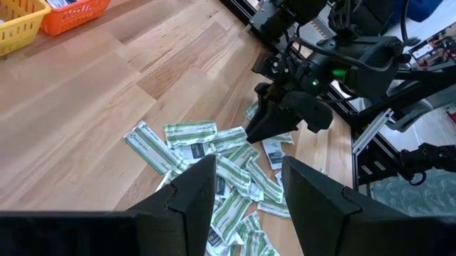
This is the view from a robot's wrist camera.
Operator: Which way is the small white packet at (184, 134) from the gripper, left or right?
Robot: Left
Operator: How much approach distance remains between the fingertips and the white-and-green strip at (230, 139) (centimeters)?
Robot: 25.6 cm
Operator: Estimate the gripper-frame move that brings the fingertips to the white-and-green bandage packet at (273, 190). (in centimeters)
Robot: 6.1 cm right, 17.0 cm down, 22.8 cm forward
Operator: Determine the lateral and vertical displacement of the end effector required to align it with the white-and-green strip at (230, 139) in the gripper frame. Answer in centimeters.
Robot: 1.0 cm left, 8.8 cm down
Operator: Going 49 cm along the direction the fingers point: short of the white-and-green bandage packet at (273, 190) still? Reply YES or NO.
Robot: NO
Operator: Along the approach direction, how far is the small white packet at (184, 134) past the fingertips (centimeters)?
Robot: 21.6 cm
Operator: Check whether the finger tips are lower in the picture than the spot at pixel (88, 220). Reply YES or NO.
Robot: NO
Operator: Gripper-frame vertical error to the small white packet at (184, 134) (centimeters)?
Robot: 6.4 cm down
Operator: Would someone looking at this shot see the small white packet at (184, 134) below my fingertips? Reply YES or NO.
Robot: NO
